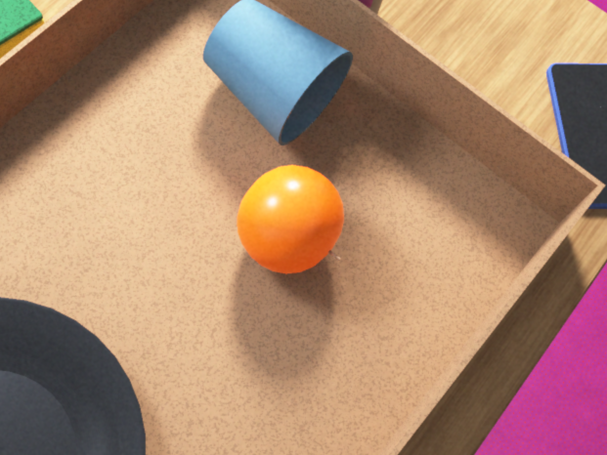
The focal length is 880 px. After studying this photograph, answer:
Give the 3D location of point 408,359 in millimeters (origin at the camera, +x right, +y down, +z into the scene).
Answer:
(80, 101, 670)

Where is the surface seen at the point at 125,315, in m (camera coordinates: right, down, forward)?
(-0.133, 0.066, 0.653)

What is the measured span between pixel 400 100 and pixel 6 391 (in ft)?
1.307

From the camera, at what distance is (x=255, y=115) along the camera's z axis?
2.263 feet

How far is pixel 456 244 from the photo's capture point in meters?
0.714

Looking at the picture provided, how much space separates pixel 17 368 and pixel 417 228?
0.328 m

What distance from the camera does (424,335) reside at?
68.0cm

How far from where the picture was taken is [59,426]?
61.2cm

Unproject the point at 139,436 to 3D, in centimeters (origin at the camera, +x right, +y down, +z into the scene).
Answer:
(-11.3, 14.4, 59.7)

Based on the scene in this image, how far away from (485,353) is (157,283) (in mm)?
258

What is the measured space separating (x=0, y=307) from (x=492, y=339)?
372mm

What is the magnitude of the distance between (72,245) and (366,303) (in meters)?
0.231

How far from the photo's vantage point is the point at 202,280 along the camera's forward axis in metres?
0.672

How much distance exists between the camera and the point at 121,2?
0.724 m

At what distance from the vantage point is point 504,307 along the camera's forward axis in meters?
0.619

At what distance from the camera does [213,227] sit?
2.266 ft

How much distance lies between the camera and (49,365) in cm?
62.2
